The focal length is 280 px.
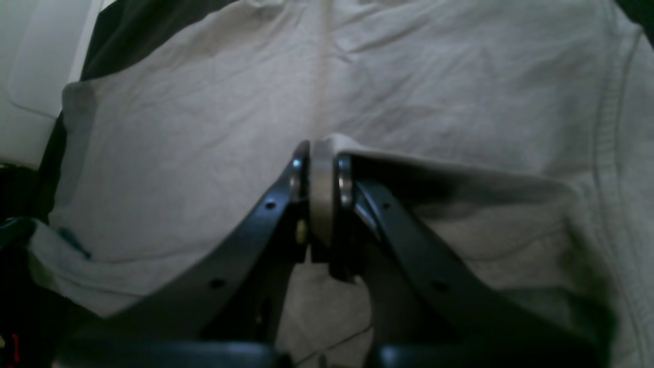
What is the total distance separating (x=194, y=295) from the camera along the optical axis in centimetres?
5.4

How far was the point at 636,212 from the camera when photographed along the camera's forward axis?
0.424 feet

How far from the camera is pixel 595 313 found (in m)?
0.13

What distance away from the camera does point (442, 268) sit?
2.41 inches

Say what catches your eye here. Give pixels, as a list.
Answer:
- T-shirt (178, 143)

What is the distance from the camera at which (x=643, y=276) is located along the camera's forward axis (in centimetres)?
12.3

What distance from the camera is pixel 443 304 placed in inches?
2.07

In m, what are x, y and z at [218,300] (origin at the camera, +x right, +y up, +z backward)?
(-0.021, -0.022, -0.053)

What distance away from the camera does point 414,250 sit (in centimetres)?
6.7

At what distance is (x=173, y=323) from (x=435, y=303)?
0.155ft

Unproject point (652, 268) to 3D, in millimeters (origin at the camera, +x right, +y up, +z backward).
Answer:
(146, -38, -123)

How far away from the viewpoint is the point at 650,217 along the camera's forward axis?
12.7 centimetres
